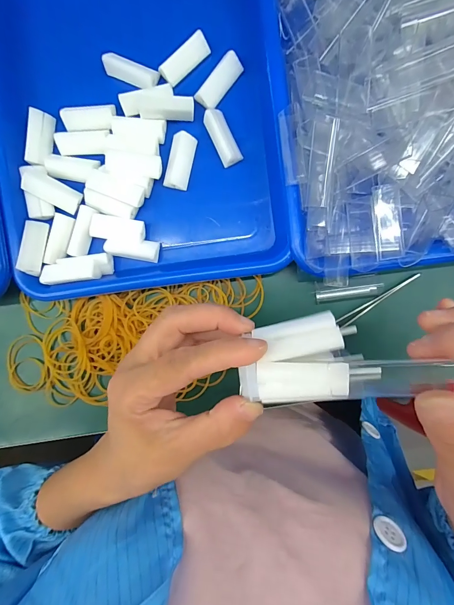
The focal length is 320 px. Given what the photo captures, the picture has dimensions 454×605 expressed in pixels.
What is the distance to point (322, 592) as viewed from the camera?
169 millimetres

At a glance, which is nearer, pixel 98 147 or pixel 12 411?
pixel 98 147

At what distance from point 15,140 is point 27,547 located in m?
0.330

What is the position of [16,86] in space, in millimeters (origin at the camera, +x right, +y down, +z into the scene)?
(-189, -193, 285)

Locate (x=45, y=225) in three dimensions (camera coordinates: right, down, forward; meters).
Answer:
(-0.161, -0.068, 0.281)

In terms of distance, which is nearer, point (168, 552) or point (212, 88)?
point (168, 552)

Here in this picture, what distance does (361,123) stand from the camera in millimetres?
224

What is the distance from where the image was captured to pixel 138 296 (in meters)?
0.289

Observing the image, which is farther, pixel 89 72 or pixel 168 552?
pixel 89 72

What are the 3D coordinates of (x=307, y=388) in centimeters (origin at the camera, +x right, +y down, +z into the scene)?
(4.1, 4.4, 16.2)

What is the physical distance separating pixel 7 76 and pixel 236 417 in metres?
0.345

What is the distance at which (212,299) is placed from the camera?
0.290 meters

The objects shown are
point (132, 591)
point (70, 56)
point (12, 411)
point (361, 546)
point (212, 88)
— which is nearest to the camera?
point (132, 591)

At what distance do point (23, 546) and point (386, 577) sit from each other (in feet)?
0.822

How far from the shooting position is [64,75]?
31.3 centimetres

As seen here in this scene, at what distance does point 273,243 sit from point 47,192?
20.3 cm

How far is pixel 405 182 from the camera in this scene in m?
0.228

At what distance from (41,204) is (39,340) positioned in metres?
0.125

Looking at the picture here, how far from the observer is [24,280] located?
0.893 ft

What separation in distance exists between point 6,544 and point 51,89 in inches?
15.32

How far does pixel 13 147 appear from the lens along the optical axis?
0.278 m

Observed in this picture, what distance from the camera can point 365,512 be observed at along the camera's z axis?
0.682 feet

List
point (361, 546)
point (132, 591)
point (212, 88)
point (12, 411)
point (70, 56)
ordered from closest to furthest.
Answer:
point (132, 591) < point (361, 546) < point (212, 88) < point (70, 56) < point (12, 411)
